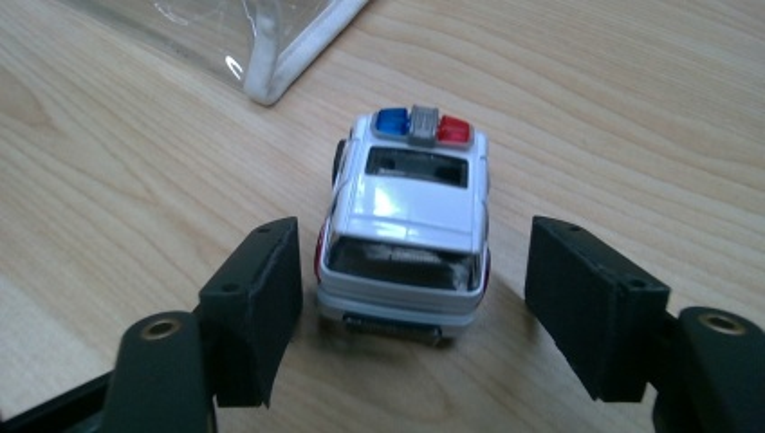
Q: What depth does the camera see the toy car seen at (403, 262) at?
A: approximately 7.8 cm
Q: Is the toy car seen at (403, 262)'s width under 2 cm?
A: no
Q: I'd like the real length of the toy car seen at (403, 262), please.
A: approximately 5.1 cm
